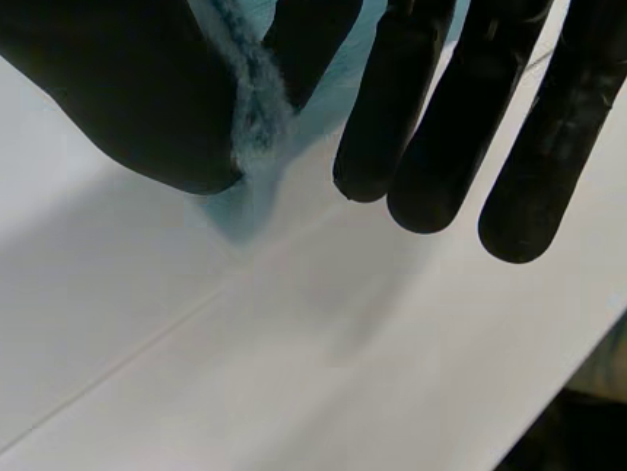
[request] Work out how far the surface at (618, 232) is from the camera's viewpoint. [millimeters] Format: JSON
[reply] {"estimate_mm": 292}
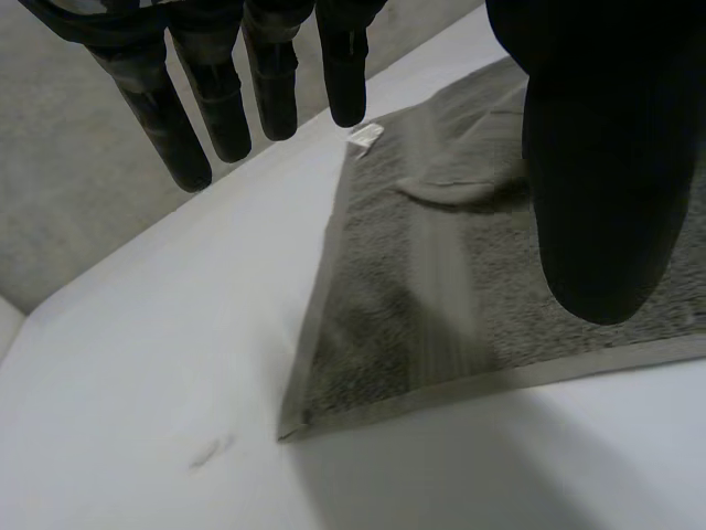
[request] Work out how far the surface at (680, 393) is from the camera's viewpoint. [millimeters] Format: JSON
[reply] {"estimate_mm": 140}
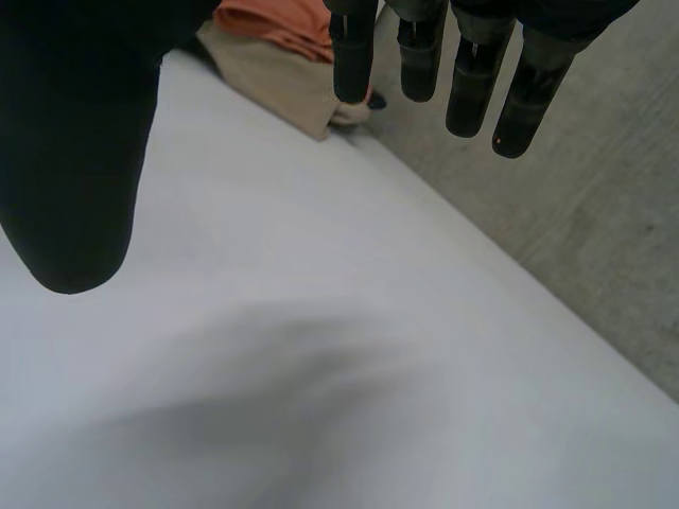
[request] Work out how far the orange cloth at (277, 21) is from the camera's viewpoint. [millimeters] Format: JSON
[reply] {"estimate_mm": 588}
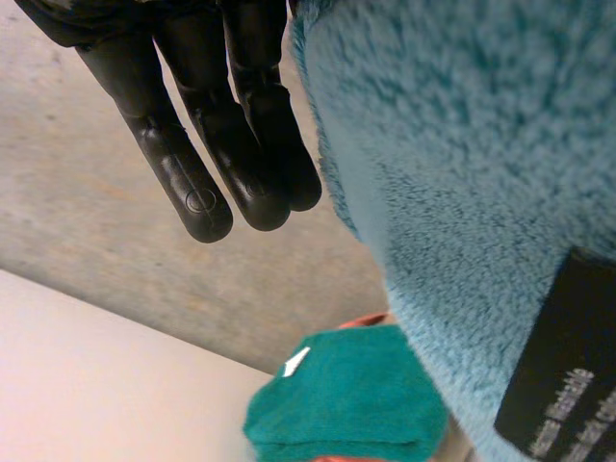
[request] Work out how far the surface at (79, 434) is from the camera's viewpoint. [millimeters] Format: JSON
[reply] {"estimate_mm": 549}
